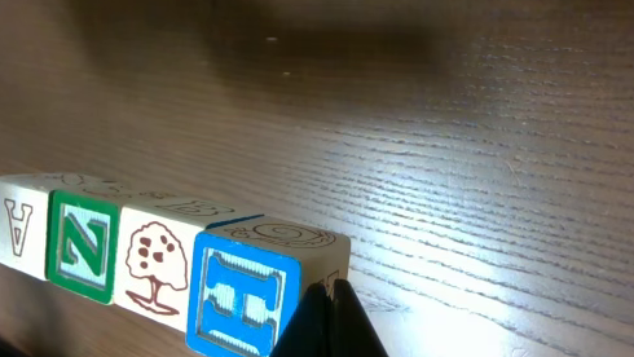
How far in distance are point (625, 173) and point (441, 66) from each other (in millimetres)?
77

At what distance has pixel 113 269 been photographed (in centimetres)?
11.9

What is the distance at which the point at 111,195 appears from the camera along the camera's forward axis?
0.416 ft

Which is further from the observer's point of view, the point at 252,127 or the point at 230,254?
the point at 252,127

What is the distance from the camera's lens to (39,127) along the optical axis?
30.3cm

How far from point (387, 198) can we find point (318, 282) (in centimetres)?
10.2

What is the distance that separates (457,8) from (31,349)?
19.18 inches

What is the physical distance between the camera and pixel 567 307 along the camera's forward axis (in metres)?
0.174

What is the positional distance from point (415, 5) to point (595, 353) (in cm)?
16.1

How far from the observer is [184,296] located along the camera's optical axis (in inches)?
4.23

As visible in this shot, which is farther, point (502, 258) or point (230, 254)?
point (502, 258)

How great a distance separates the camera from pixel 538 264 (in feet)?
0.570

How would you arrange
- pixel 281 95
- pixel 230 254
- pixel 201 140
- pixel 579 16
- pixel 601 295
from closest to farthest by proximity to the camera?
1. pixel 230 254
2. pixel 579 16
3. pixel 601 295
4. pixel 281 95
5. pixel 201 140

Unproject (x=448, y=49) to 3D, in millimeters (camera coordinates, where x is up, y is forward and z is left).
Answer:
(51, 164, -52)

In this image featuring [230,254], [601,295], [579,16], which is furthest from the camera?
[601,295]

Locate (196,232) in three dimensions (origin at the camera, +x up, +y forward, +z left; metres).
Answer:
(-0.013, 0.106, 0.030)

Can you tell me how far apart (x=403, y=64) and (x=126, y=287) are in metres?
0.131

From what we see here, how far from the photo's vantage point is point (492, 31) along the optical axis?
0.507ft

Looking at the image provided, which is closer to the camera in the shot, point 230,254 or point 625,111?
point 230,254

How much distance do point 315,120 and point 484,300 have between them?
112 mm

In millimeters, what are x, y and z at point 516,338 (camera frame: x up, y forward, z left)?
(-71, 188, -89)

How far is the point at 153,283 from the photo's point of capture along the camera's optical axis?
11.3 cm

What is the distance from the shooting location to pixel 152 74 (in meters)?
0.238
